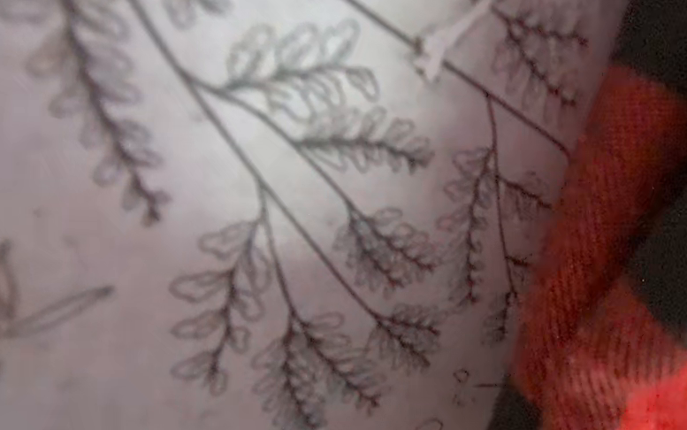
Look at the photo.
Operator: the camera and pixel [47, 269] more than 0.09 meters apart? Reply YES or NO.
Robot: NO
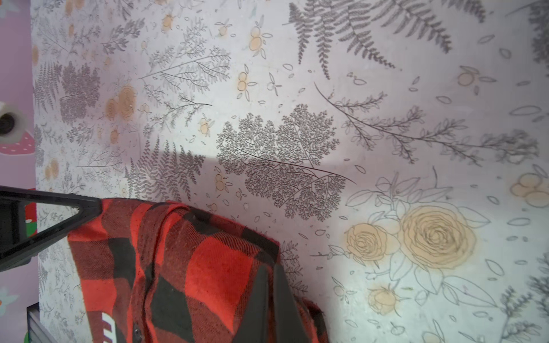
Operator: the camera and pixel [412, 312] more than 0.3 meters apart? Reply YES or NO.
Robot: NO
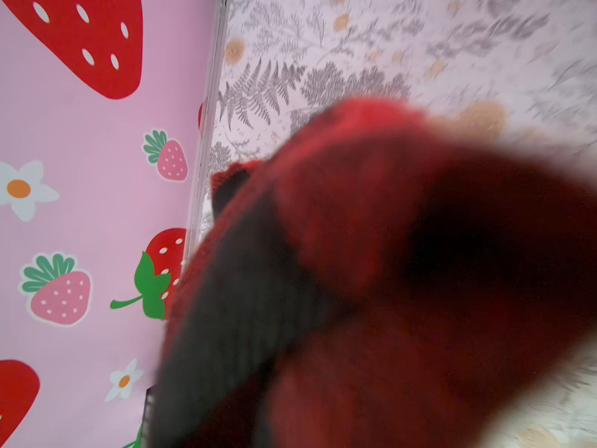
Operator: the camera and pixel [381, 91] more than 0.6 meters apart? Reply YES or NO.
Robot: NO
